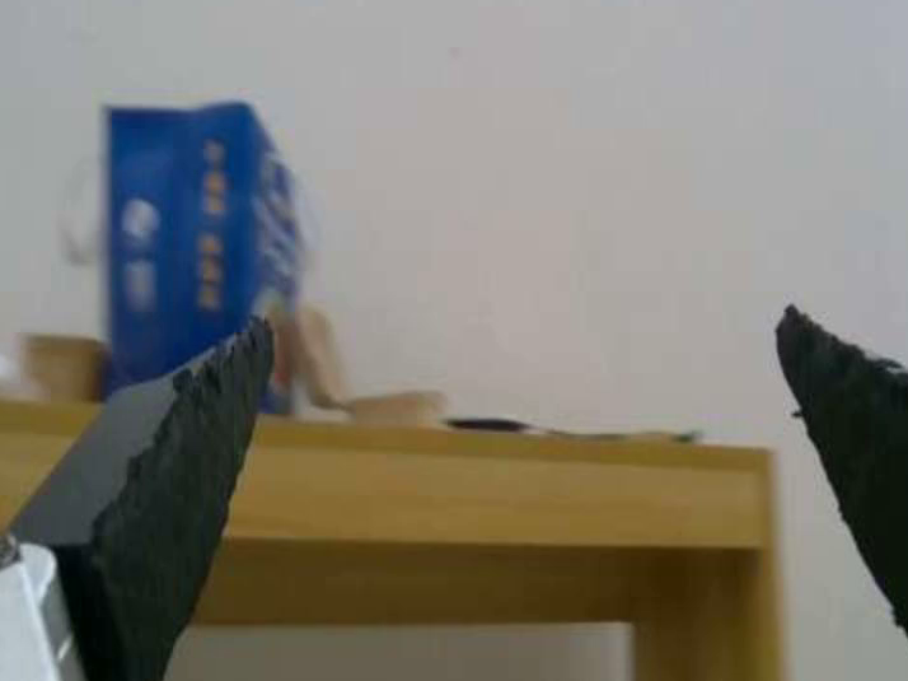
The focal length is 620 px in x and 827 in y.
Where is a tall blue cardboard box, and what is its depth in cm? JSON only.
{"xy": [196, 247], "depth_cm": 71.4}
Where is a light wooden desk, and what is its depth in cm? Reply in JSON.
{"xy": [378, 495], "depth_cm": 61.6}
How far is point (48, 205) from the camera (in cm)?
101.4
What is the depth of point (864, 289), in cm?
131.6
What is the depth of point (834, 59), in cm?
136.9
